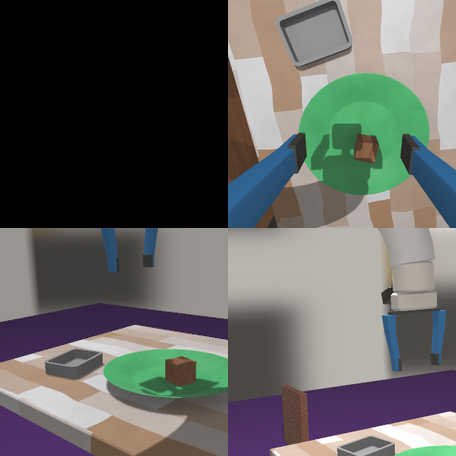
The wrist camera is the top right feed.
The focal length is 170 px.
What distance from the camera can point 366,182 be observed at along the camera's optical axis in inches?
13.33

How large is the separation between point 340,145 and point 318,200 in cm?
14.3

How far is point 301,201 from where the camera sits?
1.224ft

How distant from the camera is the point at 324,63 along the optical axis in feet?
0.97

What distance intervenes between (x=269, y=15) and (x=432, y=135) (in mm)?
359

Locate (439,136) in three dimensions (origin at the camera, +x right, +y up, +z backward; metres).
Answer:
(0.195, -0.046, -0.323)

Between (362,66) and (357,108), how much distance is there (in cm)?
7.5

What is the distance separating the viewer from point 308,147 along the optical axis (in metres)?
0.32

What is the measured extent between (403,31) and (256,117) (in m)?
0.30

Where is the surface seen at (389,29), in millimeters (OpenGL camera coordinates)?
(79, 141, -276)

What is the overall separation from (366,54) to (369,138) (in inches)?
5.88

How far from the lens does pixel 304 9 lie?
0.835 feet

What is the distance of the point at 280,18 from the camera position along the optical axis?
10.20 inches

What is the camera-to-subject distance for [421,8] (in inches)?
10.47

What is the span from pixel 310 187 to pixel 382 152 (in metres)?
0.17

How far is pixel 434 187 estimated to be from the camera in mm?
80

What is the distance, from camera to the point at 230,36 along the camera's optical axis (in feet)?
0.95

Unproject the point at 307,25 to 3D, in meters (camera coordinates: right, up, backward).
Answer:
(-0.056, 0.143, -0.278)
